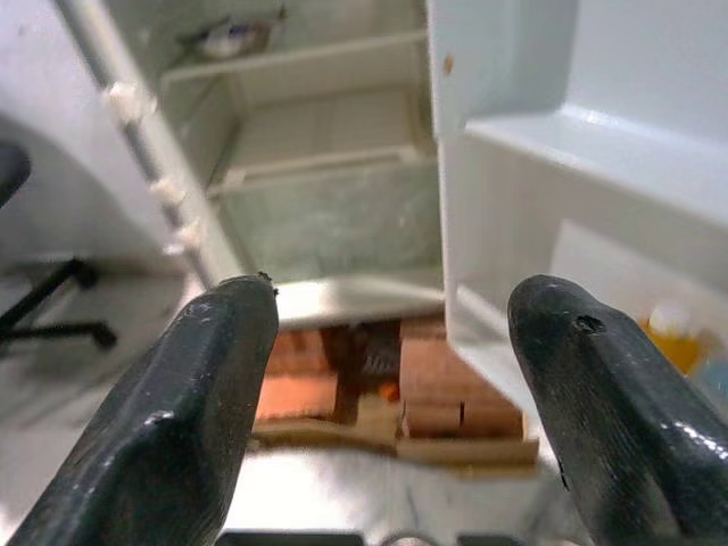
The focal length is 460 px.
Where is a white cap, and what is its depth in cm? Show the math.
Pixel: (671, 319)
Edges: (668, 335), (671, 301)
Apparent span = sqrt((671 - 668)**2 + (335 - 301)**2) = 34 px
Physical span ~ 3.0 cm
Depth = focal length * physical span / apparent span = 460 * 3.0 / 34 = 40.6 cm
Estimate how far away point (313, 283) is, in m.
0.867
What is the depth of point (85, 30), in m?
0.500
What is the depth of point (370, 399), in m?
0.930
